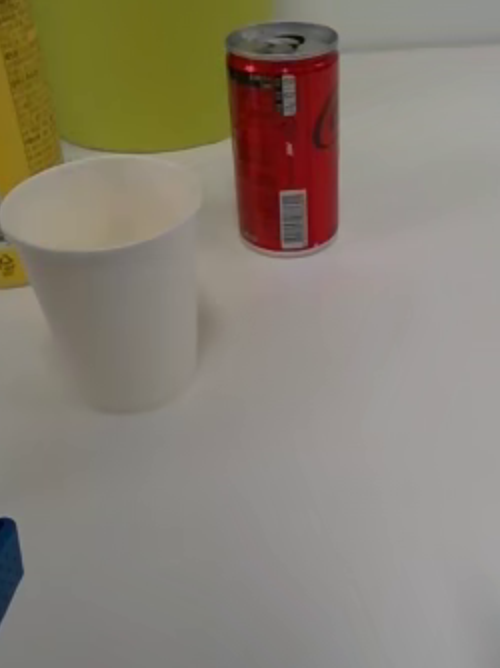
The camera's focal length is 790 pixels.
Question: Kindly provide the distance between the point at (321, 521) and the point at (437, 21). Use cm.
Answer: The distance is about 51.2 cm.

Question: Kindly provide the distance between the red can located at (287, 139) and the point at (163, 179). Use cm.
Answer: The distance is about 7.6 cm.

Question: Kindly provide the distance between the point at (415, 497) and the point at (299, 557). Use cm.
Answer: The distance is about 4.7 cm.

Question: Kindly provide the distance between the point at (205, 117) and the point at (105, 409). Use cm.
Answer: The distance is about 25.3 cm.

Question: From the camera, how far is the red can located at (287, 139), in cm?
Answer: 35.4 cm from the camera.

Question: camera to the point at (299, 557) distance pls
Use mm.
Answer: Somewhere near 255 mm.

